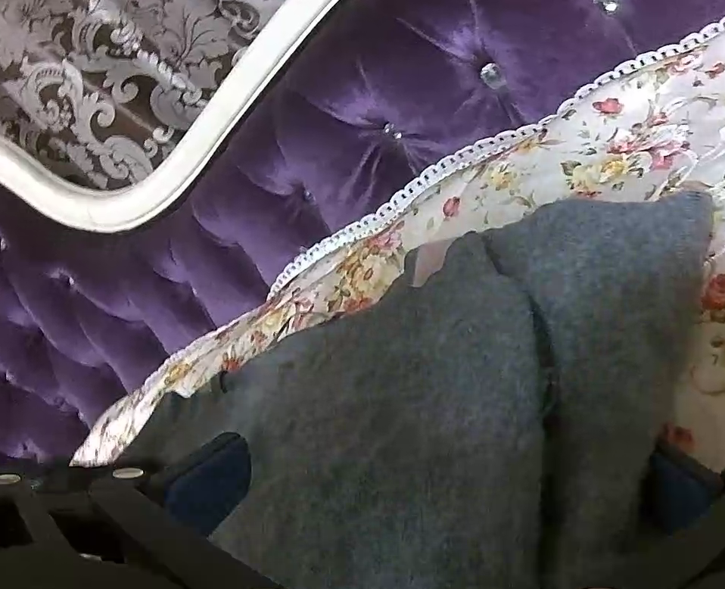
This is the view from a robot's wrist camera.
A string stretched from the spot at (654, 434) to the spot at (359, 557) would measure 0.07 metres.
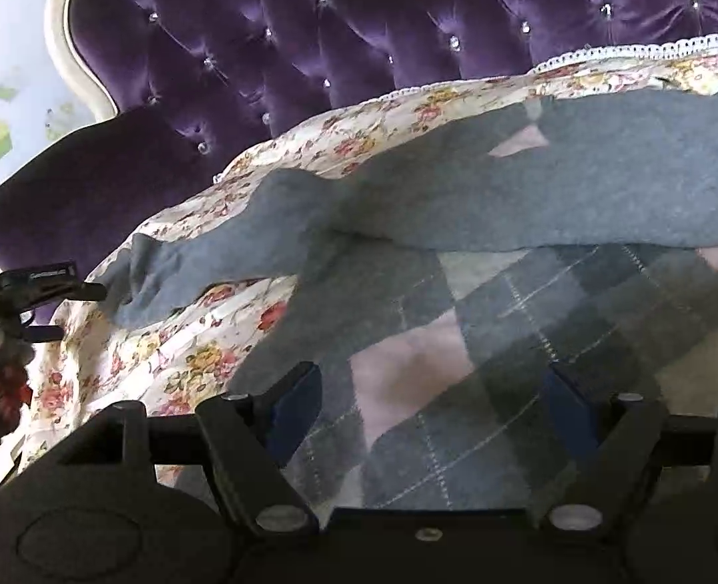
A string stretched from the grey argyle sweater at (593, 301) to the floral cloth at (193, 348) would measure 0.26 metres.
